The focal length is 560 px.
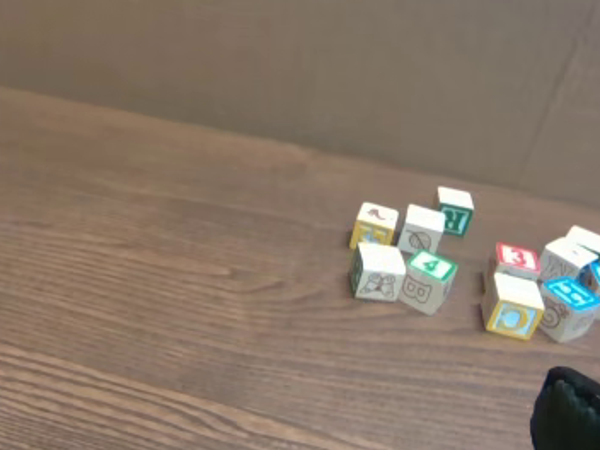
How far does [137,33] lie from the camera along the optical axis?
62.4cm

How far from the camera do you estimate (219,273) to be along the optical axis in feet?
1.318

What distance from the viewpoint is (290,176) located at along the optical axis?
558 millimetres

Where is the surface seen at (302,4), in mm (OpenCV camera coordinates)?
(2, -232, 576)

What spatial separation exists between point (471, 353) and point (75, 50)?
1.835 ft

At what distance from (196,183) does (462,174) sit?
30.6 centimetres

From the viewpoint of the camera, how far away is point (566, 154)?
2.001ft

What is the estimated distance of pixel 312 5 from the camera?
0.575 metres

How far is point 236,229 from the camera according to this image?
45.8cm

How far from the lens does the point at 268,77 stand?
0.623 m

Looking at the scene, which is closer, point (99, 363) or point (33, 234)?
point (99, 363)

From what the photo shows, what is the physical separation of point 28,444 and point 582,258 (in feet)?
1.340

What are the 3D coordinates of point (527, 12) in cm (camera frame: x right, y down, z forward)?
(21.6, -20.4, 54.6)

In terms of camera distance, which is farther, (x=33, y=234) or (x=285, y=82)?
(x=285, y=82)

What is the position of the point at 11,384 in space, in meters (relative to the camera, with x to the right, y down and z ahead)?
(-0.156, 0.086, 0.286)

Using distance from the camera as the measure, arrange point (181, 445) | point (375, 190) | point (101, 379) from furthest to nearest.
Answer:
point (375, 190)
point (101, 379)
point (181, 445)

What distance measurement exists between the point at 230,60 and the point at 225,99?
0.048 meters

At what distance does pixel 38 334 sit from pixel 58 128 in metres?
0.317

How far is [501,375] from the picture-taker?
1.204 ft

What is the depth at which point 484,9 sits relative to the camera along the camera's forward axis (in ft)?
1.807

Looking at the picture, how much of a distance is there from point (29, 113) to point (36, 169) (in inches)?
5.43

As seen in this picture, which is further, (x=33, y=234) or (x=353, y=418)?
(x=33, y=234)

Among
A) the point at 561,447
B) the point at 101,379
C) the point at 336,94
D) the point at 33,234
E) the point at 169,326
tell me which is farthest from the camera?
the point at 336,94
